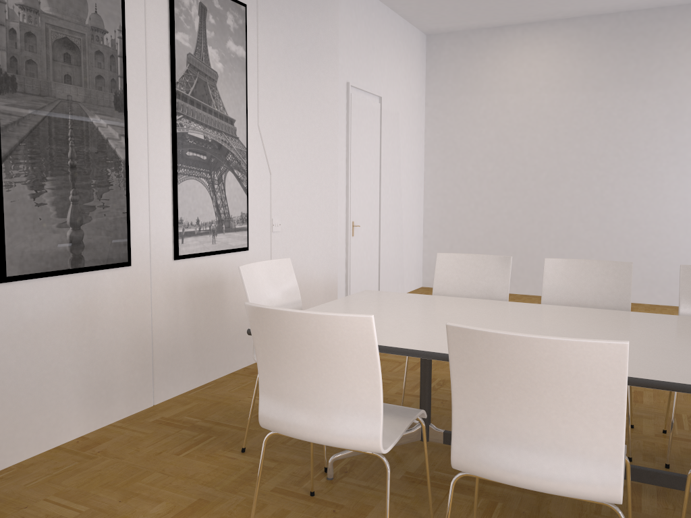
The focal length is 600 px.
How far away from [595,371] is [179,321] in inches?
113

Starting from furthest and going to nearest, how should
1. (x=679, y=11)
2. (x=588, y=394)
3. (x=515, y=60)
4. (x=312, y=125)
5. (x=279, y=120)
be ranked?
(x=515, y=60)
(x=679, y=11)
(x=312, y=125)
(x=279, y=120)
(x=588, y=394)

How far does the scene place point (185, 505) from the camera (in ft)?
8.16

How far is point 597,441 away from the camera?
1.61m

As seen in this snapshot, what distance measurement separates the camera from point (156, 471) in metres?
2.79

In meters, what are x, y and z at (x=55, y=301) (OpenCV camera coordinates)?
(-1.46, 0.28, 3.02)

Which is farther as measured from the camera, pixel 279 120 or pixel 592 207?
pixel 592 207

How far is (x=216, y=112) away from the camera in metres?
4.05

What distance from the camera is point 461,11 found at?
719cm

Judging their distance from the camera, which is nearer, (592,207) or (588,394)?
(588,394)

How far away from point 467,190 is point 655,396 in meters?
4.61

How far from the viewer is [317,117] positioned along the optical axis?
17.4 feet

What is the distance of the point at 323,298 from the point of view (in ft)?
18.2

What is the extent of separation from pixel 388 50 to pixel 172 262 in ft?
14.5

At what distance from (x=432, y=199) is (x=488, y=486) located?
6.00 m

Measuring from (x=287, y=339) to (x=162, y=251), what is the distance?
1973mm

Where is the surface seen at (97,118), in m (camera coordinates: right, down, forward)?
(-1.32, -0.68, 3.18)

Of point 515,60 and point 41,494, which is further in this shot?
point 515,60

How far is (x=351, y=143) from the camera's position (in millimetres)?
6259

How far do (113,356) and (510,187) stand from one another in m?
5.88

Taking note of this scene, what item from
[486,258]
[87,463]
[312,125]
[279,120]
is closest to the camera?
[87,463]

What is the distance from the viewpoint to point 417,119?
318 inches

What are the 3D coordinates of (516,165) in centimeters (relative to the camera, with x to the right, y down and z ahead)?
(224, -106, 783)
